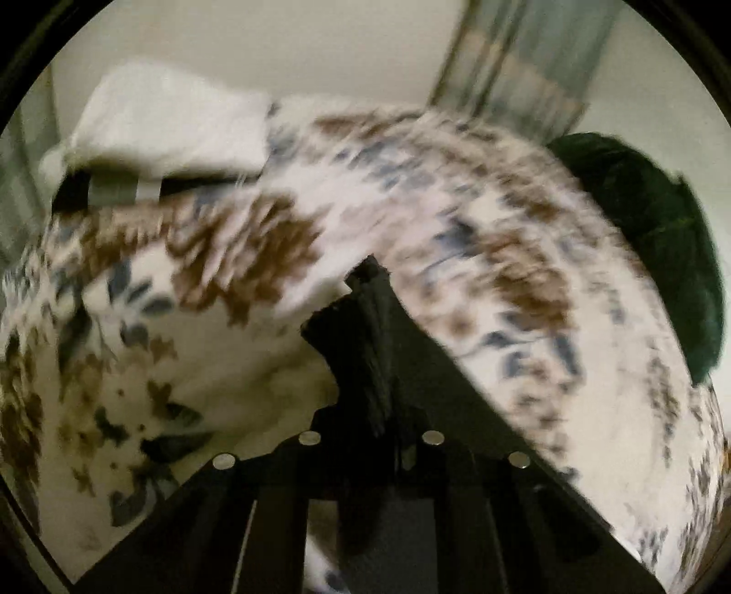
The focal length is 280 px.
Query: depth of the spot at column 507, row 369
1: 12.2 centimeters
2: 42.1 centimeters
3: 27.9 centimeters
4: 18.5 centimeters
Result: 4
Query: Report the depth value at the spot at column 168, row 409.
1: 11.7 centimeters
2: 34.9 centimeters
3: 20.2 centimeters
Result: 1
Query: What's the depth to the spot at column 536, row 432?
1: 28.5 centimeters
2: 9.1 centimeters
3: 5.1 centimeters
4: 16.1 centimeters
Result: 4
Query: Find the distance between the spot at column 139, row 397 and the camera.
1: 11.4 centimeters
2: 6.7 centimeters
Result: 1
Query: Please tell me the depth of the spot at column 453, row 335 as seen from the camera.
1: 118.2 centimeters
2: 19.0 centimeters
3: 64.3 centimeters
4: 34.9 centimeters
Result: 2
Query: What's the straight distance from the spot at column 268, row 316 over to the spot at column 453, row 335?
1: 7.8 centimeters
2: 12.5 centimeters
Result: 2
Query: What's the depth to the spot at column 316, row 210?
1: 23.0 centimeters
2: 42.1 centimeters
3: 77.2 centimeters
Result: 1
